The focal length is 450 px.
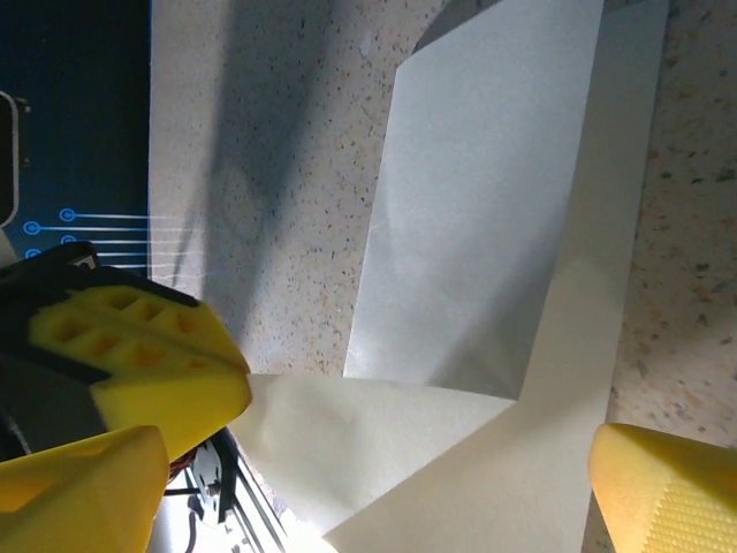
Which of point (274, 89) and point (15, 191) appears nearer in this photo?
point (15, 191)

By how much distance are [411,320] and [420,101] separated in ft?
0.273

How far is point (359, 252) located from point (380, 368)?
0.170ft

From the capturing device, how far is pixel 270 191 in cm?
28.0

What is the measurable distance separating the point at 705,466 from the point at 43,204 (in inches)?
27.49

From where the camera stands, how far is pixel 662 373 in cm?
10.6

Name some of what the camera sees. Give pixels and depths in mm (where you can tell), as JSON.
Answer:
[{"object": "paper", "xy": [369, 490]}, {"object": "table", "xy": [299, 254], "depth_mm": 251}]

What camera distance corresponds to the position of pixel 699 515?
64 millimetres

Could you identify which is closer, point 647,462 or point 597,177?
point 647,462

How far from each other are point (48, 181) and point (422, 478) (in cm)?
61.2

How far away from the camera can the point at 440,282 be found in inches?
6.47

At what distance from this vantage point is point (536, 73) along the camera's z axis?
0.129 metres

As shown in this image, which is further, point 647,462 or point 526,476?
point 526,476

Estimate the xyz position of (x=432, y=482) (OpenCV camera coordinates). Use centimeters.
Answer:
(2.4, 7.7, 17.1)

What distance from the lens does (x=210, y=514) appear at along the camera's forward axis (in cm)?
39.3

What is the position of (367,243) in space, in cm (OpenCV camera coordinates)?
(-0.1, -1.6, 19.9)

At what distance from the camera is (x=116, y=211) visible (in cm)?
61.3

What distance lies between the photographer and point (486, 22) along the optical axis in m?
0.142
